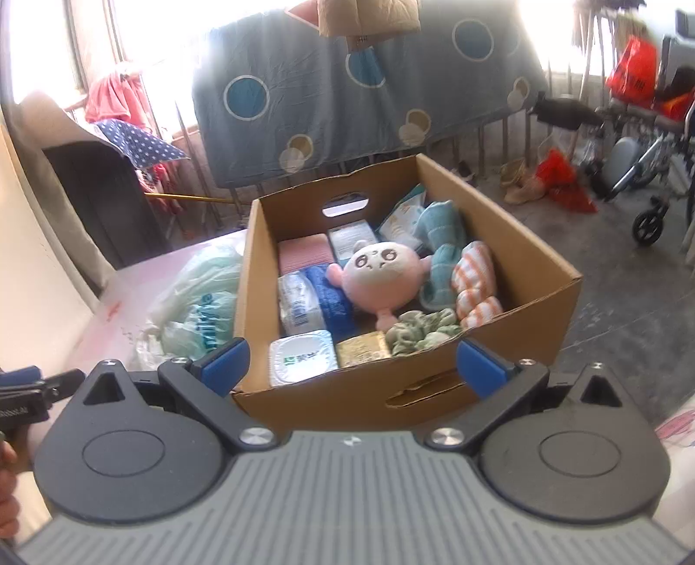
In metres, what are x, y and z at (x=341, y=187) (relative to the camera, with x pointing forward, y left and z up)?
(0.521, 0.010, 0.156)

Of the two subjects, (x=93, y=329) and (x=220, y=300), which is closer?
(x=220, y=300)

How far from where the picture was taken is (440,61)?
1156 millimetres

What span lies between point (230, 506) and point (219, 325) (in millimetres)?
322

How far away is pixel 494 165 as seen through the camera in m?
1.531

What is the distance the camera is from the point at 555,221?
1.185 metres

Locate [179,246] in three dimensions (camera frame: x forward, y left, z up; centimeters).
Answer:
(154.6, 88.5, 18.3)

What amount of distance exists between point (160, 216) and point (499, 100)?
6.125 ft

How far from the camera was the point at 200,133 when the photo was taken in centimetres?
134.0

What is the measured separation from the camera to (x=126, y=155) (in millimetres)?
702

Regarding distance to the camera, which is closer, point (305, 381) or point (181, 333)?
point (305, 381)

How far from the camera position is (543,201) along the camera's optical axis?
132.9 centimetres

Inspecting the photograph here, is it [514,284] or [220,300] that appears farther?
[220,300]

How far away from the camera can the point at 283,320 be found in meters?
0.372

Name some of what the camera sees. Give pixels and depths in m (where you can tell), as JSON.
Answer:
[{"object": "orange-striped cloth", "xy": [476, 282], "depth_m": 0.326}, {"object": "wheelchair", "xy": [652, 143]}, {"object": "green scrunchie", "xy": [423, 330], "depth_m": 0.330}, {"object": "pink plush", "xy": [382, 269], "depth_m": 0.360}, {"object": "cardboard box", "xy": [543, 278], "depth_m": 0.259}]

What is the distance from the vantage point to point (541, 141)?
142.0 cm

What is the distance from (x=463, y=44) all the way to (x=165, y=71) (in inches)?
56.91

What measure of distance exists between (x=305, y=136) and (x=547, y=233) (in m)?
1.152
